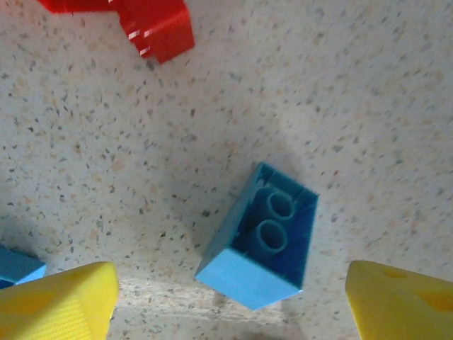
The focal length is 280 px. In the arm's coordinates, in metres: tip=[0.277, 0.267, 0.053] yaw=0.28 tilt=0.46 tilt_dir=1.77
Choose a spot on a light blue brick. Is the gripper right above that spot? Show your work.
Light blue brick: at (258, 246)
Going straight down, the gripper lands at: (230, 267)
Error right in the image: about 0.011 m
Error up in the image: about 0.006 m
Image right, in the arm's axes = (cos(yaw), sin(yaw)) = (cos(0.28), sin(0.28)) = (0.961, 0.276)
Image up, in the arm's axes = (-sin(yaw), cos(yaw)) = (-0.276, 0.961)
Move = error right * image right + error up * image up = 0.011 * (0.961, 0.276) + 0.006 * (-0.276, 0.961) = (0.009, 0.009) m
New position = tip + move = (0.277, 0.267) + (0.009, 0.009) = (0.286, 0.276) m
Distance to move = sqrt(0.009^2 + 0.009^2) = 0.013 m
Lined up (within 0.02 m)? 0.013 < 0.02, so yes
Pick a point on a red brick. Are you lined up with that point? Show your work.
Red brick: at (159, 32)
Going straight down, the gripper lands at: (230, 267)
Error right in the image: about -0.025 m
Error up in the image: about 0.086 m
Image right, in the arm's axes = (cos(yaw), sin(yaw)) = (cos(0.28), sin(0.28)) = (0.961, 0.276)
Image up, in the arm's axes = (-sin(yaw), cos(yaw)) = (-0.276, 0.961)
Move = error right * image right + error up * image up = -0.025 * (0.961, 0.276) + 0.086 * (-0.276, 0.961) = (-0.048, 0.076) m
New position = tip + move = (0.277, 0.267) + (-0.048, 0.076) = (0.229, 0.343) m
Distance to move = sqrt((-0.048)^2 + 0.076^2) = 0.090 m
Lined up (within 0.02 m)? 0.090 >= 0.02, so no
